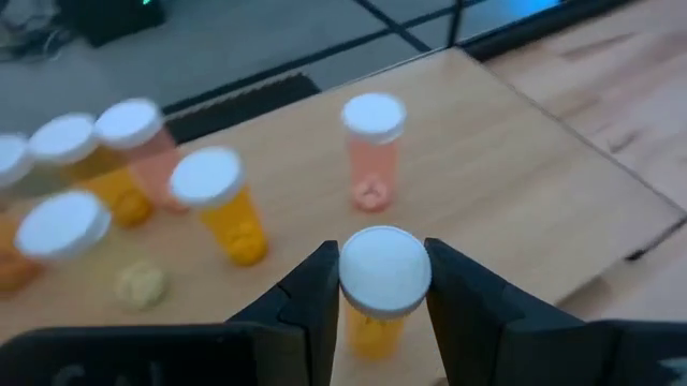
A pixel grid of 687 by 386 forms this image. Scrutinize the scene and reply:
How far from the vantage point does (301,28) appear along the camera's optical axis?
2074mm

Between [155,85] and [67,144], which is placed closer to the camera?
[67,144]

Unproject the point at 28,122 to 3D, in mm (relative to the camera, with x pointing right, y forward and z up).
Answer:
(-1573, 1699, 364)

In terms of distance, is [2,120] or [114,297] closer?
[114,297]

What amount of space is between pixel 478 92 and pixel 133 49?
7.809ft

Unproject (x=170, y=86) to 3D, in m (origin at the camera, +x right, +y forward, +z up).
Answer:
(-0.923, 1.802, 0.575)

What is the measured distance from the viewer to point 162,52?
2.005 meters

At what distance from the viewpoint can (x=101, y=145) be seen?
0.156m

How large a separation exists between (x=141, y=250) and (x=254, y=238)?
6.7cm

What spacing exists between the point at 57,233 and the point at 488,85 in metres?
0.266

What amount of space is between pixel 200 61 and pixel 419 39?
48.27 inches

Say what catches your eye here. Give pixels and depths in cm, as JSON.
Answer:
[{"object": "pink bottle", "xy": [374, 150], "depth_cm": 15.7}, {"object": "orange bottle", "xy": [382, 290], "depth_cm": 9.0}]

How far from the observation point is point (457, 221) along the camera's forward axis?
0.618ft

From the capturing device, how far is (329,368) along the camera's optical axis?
0.085 meters

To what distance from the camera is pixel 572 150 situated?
21.5 cm

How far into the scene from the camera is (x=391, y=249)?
3.86 inches

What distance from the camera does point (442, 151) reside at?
0.219 m

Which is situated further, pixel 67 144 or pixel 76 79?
pixel 76 79
